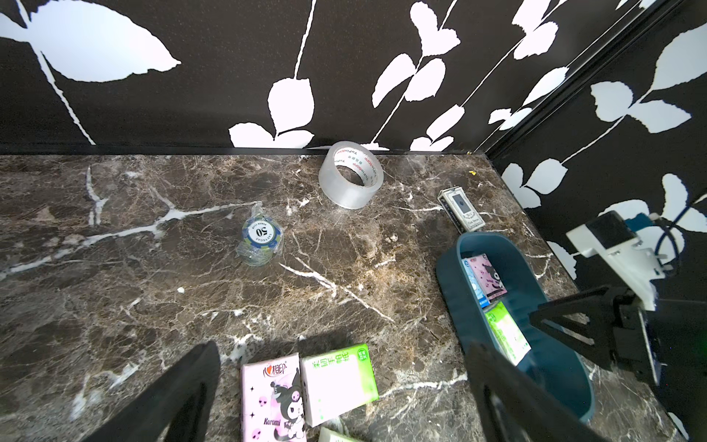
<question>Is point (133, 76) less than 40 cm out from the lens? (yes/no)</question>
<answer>yes</answer>
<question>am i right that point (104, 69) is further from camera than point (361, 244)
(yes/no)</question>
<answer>no</answer>
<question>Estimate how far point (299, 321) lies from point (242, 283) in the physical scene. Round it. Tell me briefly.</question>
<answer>About 8 cm, straight-line.</answer>
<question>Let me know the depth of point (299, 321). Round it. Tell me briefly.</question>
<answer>29 cm or so.</answer>
